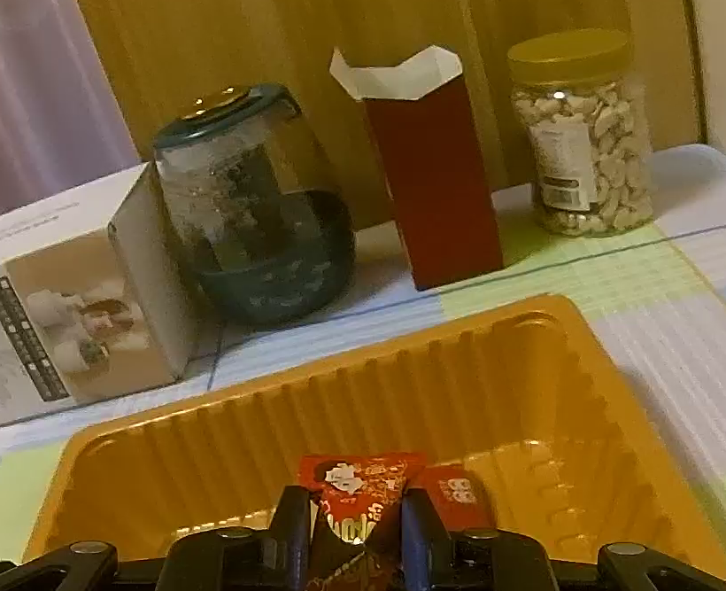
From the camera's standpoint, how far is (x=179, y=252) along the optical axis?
0.505 meters

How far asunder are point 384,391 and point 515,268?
0.627ft

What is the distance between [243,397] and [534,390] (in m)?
0.142

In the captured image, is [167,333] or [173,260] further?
[173,260]

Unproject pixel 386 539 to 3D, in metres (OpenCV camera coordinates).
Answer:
(0.005, 0.050, 0.129)

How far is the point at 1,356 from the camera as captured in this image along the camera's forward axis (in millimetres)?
451

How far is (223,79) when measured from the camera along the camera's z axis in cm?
52.3

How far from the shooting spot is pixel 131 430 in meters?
0.324

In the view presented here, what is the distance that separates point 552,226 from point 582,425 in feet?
0.823

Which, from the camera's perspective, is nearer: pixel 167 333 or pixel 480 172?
pixel 480 172

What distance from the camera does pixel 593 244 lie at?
0.466m

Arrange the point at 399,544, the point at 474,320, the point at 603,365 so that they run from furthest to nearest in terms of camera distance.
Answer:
the point at 474,320 > the point at 603,365 > the point at 399,544

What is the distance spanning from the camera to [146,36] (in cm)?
50.0

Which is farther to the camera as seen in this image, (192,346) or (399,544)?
(192,346)

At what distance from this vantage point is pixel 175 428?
323 millimetres

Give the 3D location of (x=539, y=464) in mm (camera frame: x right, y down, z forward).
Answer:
(86, 81, 306)

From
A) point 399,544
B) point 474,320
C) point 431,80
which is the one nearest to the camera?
point 399,544

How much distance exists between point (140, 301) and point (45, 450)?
0.447 ft

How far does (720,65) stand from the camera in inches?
19.56

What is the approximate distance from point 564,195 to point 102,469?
358 millimetres

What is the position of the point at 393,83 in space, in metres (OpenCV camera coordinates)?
(0.021, -0.147, 0.443)

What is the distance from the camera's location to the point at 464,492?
0.281 meters

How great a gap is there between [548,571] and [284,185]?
39.7cm
